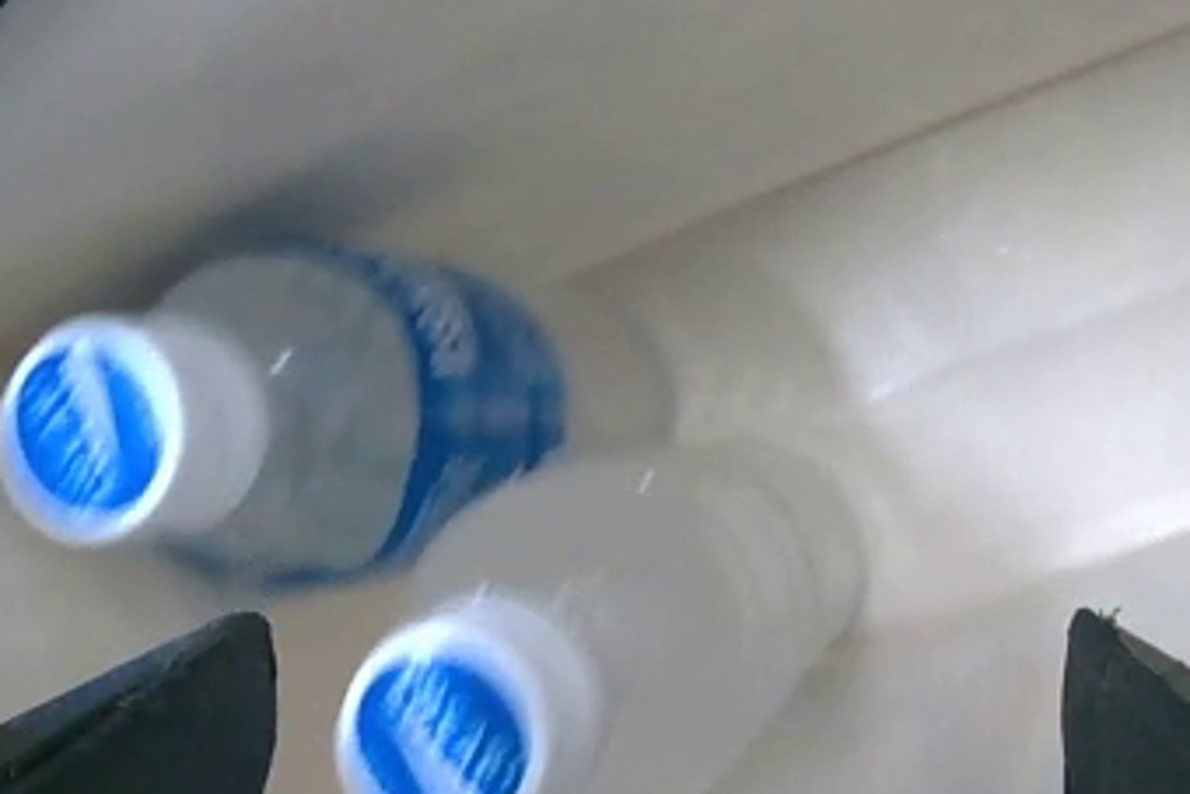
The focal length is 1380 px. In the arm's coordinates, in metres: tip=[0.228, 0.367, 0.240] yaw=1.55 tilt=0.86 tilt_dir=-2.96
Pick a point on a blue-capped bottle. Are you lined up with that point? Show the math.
Blue-capped bottle: at (306, 410)
Spot straight below the gripper: (889, 510)
Error right in the picture ≈ -0.073 m
Error up in the picture ≈ 0.025 m
Picture right, in the arm's axes = (cos(yaw), sin(yaw)) = (cos(1.55), sin(1.55)) = (0.021, 1.000)
Picture up, in the arm's axes = (-sin(yaw), cos(yaw)) = (-1.000, 0.021)
Move = error right × picture right + error up × picture up = -0.073 × (0.021, 1.000) + 0.025 × (-1.000, 0.021) = (-0.027, -0.072) m
New position = tip + move = (0.228, 0.367) + (-0.027, -0.072) = (0.201, 0.295) m
Length of the move = √((-0.027)² + (-0.072)²) = 0.077 m
Lined up (within 0.02 m)? 0.077 ≥ 0.02, so no
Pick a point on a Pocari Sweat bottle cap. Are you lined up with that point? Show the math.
Pocari Sweat bottle cap: at (477, 708)
Spot straight below the gripper: (889, 510)
Error right in the picture ≈ -0.030 m
Error up in the picture ≈ -0.013 m
Picture right, in the arm's axes = (cos(yaw), sin(yaw)) = (cos(1.55), sin(1.55)) = (0.021, 1.000)
Picture up, in the arm's axes = (-sin(yaw), cos(yaw)) = (-1.000, 0.021)
Move = error right × picture right + error up × picture up = -0.030 × (0.021, 1.000) + (-0.013) × (-1.000, 0.021) = (0.012, -0.030) m
New position = tip + move = (0.228, 0.367) + (0.012, -0.030) = (0.240, 0.337) m
Length of the move = √(0.012² + (-0.030)²) = 0.032 m
Lined up (within 0.02 m)? 0.032 ≥ 0.02, so no
